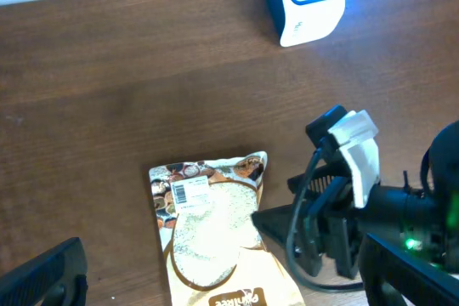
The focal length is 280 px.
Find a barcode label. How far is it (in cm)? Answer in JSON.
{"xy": [190, 189], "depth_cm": 35.7}
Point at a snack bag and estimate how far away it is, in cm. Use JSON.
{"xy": [224, 271], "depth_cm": 34.1}
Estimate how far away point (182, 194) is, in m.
0.36
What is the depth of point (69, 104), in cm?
37.2
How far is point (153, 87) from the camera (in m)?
0.39
